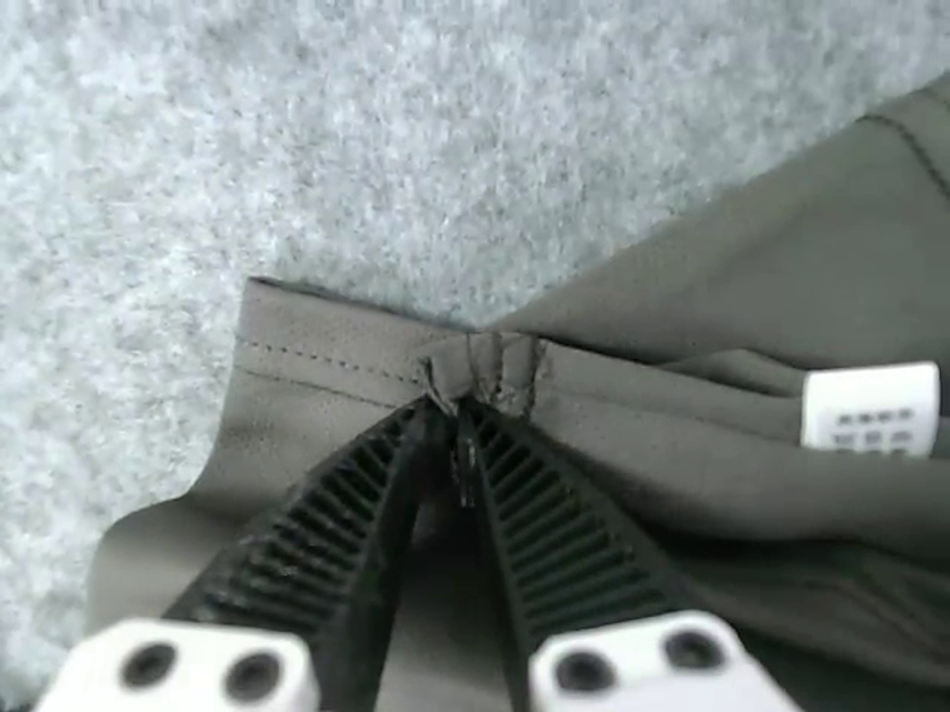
Q1. width of the white label? [centimeters] Answer in a sentence.
A1. Measured across, the white label comes to 1.5 centimetres.

Q2. camera to the white label distance pls
[centimeters] Answer in a sentence.
A2. The z-distance from the camera to the white label is 11.5 centimetres.

Q3. Depth to the olive shirt, please. [centimeters] Answer in a sentence.
A3. The olive shirt has a depth from the camera of 11.8 centimetres.

